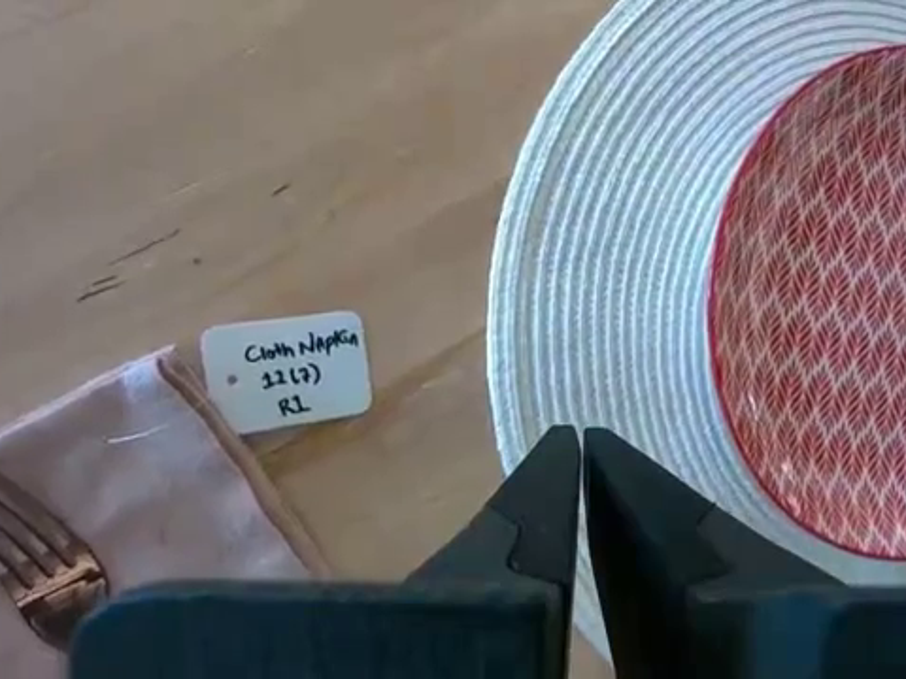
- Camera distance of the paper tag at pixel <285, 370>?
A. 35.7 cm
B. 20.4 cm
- B
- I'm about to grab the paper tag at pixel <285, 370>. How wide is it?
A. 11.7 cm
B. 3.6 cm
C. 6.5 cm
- B
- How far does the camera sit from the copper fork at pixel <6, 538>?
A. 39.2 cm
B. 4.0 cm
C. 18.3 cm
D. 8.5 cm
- C
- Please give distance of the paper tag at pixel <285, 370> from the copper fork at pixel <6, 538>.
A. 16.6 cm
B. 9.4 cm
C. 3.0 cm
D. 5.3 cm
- B
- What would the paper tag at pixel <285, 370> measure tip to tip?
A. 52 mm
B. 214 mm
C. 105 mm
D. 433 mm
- A
